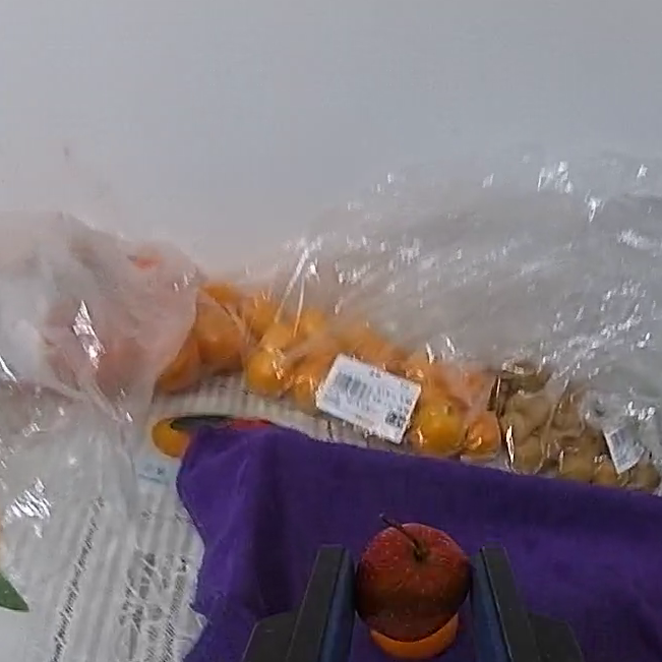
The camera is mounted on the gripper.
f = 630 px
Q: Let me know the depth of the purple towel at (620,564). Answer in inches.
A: Approximately 14.0 inches.
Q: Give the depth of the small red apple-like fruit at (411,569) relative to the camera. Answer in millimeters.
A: It's roughly 112 millimeters from the lens.
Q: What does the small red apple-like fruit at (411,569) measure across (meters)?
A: I'd say 0.021 meters.
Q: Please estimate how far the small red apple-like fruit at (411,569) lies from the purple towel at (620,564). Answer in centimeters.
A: Looks like 28.1 centimeters.
